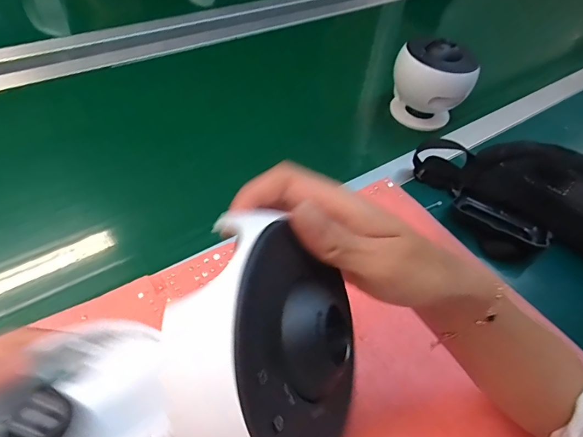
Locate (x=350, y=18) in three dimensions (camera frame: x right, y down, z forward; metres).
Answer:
(0.170, -0.573, 1.129)

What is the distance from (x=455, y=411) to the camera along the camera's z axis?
33.6 centimetres

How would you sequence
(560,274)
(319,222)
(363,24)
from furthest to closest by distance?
(363,24) → (560,274) → (319,222)

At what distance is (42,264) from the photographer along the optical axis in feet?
1.343

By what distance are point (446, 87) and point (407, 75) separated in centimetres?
6.8

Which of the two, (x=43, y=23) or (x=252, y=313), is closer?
(x=252, y=313)

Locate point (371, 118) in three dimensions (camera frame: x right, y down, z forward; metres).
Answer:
(0.254, -0.317, 1.247)

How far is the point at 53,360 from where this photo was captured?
0.210m

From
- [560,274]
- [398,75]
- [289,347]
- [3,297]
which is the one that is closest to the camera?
[289,347]

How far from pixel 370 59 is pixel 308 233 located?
112.8 centimetres

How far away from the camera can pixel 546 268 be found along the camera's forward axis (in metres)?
0.452

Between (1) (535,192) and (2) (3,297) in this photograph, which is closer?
(2) (3,297)

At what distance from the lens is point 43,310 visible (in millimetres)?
367

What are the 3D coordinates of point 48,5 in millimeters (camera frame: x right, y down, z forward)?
(-522, -460, 863)

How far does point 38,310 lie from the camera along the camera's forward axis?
0.367 metres

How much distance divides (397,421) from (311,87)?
111.7 centimetres

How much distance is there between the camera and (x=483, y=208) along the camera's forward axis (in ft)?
1.608

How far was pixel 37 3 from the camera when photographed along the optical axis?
0.857 metres

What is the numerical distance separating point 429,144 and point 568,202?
17.0 cm

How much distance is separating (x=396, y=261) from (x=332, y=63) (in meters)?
1.150

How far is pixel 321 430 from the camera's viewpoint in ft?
0.538

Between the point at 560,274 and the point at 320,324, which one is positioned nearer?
the point at 320,324

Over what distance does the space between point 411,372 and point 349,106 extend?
3.384 ft
